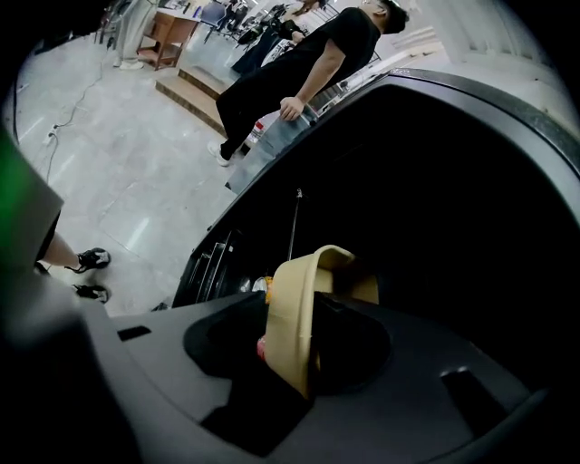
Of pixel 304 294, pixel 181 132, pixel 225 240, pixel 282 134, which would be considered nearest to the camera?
pixel 304 294

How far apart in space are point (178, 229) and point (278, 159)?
2.988 feet

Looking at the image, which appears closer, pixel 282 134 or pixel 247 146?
pixel 282 134

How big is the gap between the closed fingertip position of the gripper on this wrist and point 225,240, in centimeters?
33.9

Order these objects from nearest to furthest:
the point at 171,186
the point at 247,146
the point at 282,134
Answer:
the point at 282,134, the point at 171,186, the point at 247,146

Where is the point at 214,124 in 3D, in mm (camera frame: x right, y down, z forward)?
(-771, -1057, 1092)

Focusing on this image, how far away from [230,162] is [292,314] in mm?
1395

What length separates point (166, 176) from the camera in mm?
739

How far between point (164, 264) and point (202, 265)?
326 mm

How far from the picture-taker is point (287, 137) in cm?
67.5

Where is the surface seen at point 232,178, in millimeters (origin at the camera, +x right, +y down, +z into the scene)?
(-457, -390, 1006)

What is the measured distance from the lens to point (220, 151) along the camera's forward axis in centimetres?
100.7

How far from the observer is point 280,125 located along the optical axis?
62.7cm

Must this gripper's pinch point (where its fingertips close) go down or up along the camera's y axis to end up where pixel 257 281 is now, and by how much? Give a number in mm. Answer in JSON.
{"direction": "down", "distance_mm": 65}

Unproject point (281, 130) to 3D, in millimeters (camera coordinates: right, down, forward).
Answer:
(-46, -527, 650)

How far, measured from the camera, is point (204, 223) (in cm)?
86.9

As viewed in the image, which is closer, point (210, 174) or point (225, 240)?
point (225, 240)

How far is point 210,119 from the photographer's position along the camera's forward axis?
1047 millimetres

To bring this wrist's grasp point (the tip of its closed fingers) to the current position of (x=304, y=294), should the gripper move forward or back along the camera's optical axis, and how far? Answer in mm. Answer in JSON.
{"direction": "back", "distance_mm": 31}

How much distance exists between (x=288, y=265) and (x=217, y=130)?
1649 mm

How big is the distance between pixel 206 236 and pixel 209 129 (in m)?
1.329

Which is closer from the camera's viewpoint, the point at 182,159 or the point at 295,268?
the point at 295,268

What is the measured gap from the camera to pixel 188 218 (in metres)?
0.800

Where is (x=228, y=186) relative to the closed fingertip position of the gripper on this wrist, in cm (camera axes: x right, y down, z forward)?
(-51.0, -40.7, 96.8)

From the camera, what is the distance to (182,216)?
0.774 m

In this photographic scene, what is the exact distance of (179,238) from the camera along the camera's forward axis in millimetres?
728

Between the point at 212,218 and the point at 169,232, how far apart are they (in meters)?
0.308
